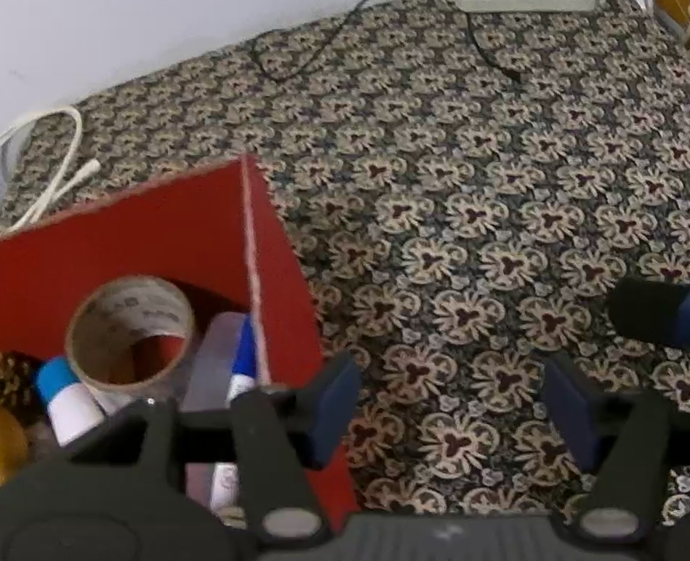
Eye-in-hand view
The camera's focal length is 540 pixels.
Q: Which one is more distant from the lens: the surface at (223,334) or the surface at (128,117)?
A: The surface at (128,117)
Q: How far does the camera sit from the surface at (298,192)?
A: ~16.8 in
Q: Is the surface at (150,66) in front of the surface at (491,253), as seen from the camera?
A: No
